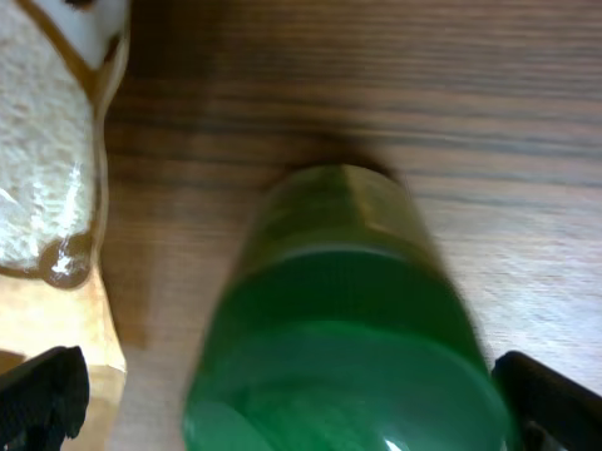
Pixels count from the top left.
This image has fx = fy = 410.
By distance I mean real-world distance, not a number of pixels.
Q1. distance between the spot at pixel (557, 77) and the spot at pixel (429, 128)? No need to be exact. Spell it out.
A1. Four centimetres.

Q2. The spot at pixel (337, 268) and the spot at pixel (429, 128): which is further from the camera?
A2. The spot at pixel (429, 128).

Q3. How far back from the lens is the spot at pixel (578, 390)? No need to be exact. Spell it out.
A3. Seven centimetres.

